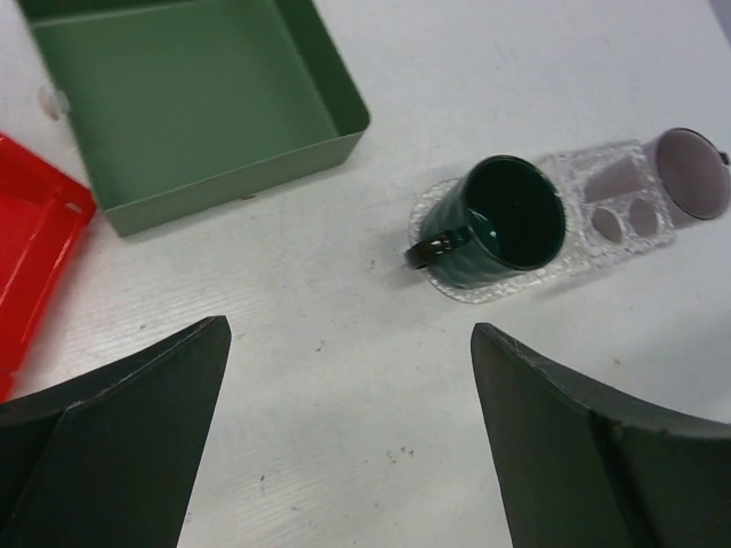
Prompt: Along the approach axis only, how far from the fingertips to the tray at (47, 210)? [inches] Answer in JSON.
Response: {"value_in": 4.6}

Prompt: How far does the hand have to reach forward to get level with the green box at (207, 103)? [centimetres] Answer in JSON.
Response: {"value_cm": 25.5}

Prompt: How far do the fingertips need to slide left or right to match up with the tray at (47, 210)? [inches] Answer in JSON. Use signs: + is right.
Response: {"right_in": -7.4}

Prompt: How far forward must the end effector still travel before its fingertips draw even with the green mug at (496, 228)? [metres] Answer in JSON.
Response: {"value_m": 0.208}

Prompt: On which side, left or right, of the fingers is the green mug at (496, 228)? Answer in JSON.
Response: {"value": "right"}

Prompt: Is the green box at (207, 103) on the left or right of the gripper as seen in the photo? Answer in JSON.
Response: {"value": "left"}

